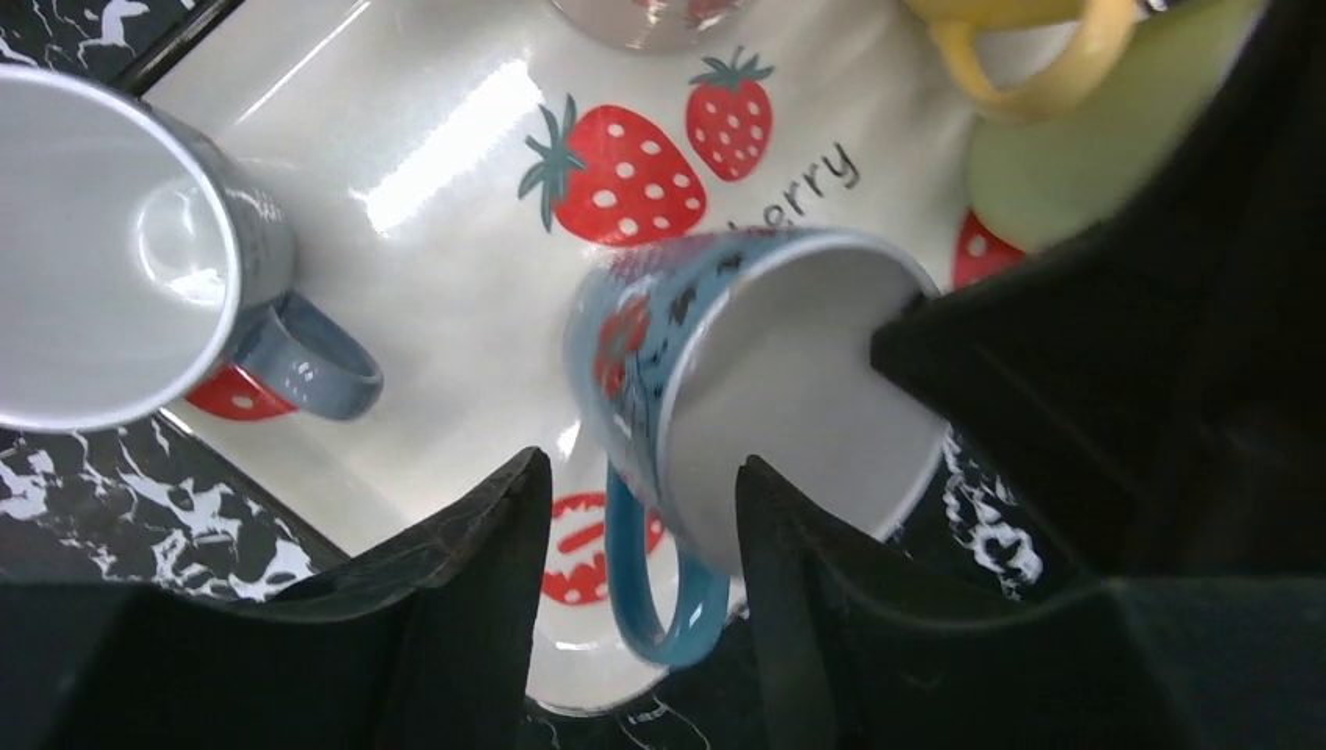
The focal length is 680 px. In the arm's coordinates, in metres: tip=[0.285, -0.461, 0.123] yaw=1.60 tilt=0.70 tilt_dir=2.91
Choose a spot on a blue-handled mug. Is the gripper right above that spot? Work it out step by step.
Blue-handled mug: pixel (665, 358)
Going straight down, the gripper lands at: (640, 461)
Gap right in the picture ≈ 0.003 m
Gap up in the picture ≈ 0.025 m
Picture right, in the arm's axes = (cos(yaw), sin(yaw)) = (cos(1.60), sin(1.60)) = (-0.029, 1.000)
Picture up, in the arm's axes = (-sin(yaw), cos(yaw)) = (-1.000, -0.029)
Move = gap right · picture right + gap up · picture up = 0.003 · (-0.029, 1.000) + 0.025 · (-1.000, -0.029) = (-0.025, 0.002) m
Goal = tip + move = (0.285, -0.461) + (-0.025, 0.002) = (0.260, -0.459) m
Length of the move = √((-0.025)² + 0.002²) = 0.025 m
Lined up (within 0.02 m)? 0.025 ≥ 0.02, so no
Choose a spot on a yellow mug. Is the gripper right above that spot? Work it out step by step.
Yellow mug: pixel (1046, 94)
Going straight down, the gripper lands at: (640, 461)
Gap right in the picture ≈ 0.106 m
Gap up in the picture ≈ 0.085 m
Picture right, in the arm's axes = (cos(yaw), sin(yaw)) = (cos(1.60), sin(1.60)) = (-0.029, 1.000)
Picture up, in the arm's axes = (-sin(yaw), cos(yaw)) = (-1.000, -0.029)
Move = gap right · picture right + gap up · picture up = 0.106 · (-0.029, 1.000) + 0.085 · (-1.000, -0.029) = (-0.088, 0.104) m
Goal = tip + move = (0.285, -0.461) + (-0.088, 0.104) = (0.197, -0.357) m
Length of the move = √((-0.088)² + 0.104²) = 0.136 m
Lined up (within 0.02 m)? 0.136 ≥ 0.02, so no
